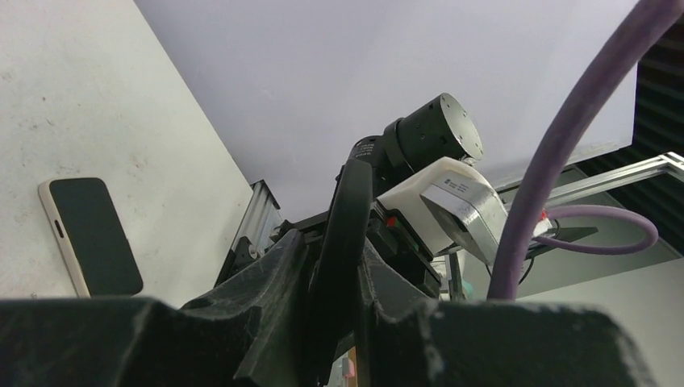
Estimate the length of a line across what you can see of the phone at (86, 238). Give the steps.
Actual size ≈ 6.8 cm
Opposite edges: (60, 249), (121, 226)
Size in the image = √((121 - 60)² + (249 - 226)²) = 65 px
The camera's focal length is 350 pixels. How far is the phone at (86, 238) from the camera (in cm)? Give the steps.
Distance from the camera = focal length · actual size / size in the image = 350 · 6.8 / 65 = 36.6 cm
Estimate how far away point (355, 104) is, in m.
0.772
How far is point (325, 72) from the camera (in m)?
0.735
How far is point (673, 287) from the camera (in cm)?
229.5
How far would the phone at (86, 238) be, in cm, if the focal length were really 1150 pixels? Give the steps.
Distance from the camera = focal length · actual size / size in the image = 1150 · 6.8 / 65 = 120.3 cm
